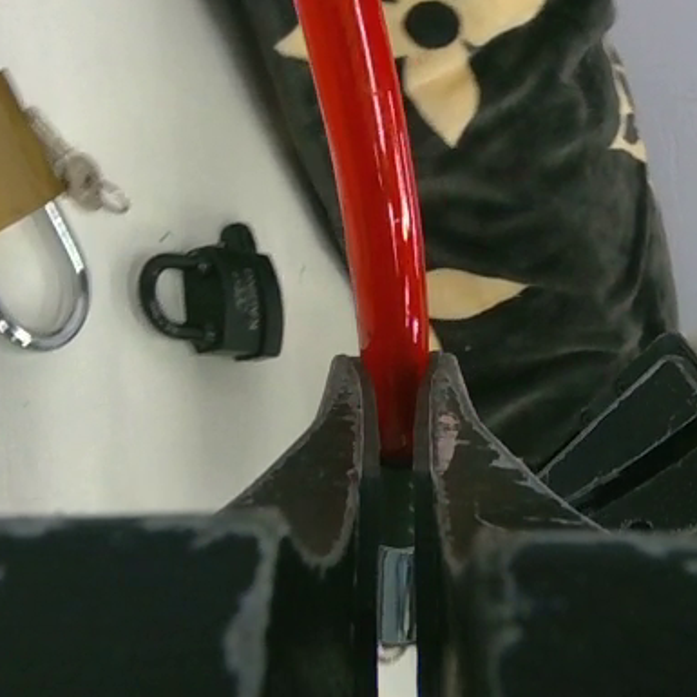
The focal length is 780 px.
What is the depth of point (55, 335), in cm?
29.3
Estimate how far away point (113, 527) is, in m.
0.035
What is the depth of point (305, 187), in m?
0.536
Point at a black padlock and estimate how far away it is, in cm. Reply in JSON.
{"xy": [232, 294], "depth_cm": 37.8}
